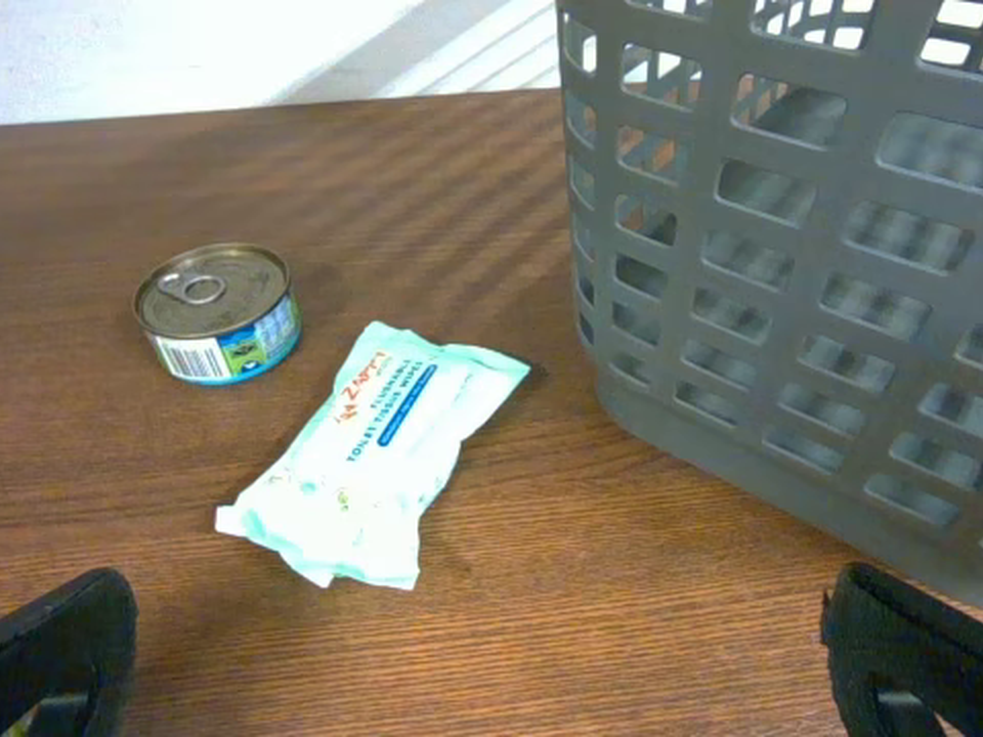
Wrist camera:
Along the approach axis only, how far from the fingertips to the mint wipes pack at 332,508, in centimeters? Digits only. 12.8
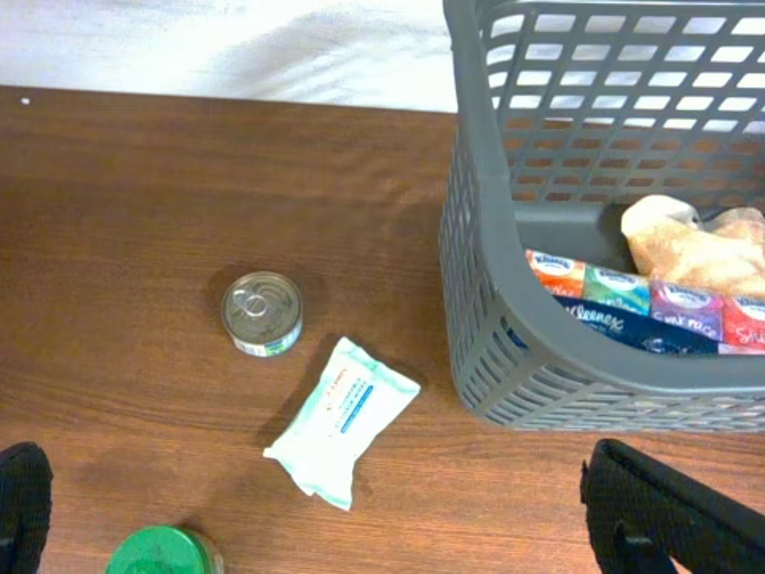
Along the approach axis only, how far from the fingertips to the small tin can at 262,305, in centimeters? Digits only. 35.7
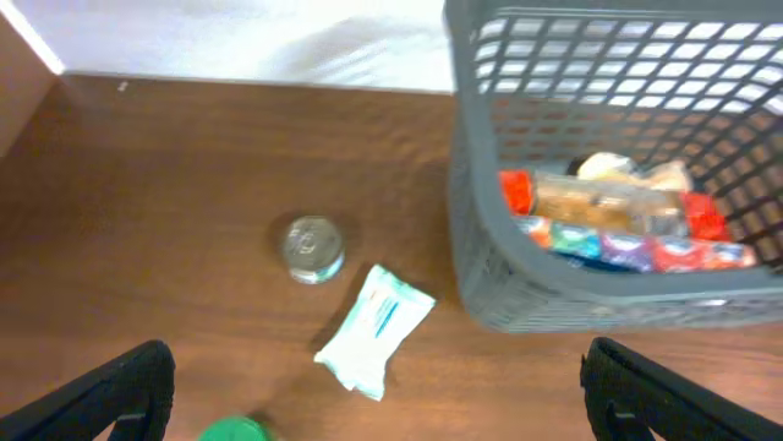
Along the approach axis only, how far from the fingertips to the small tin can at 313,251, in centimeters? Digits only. 34.2
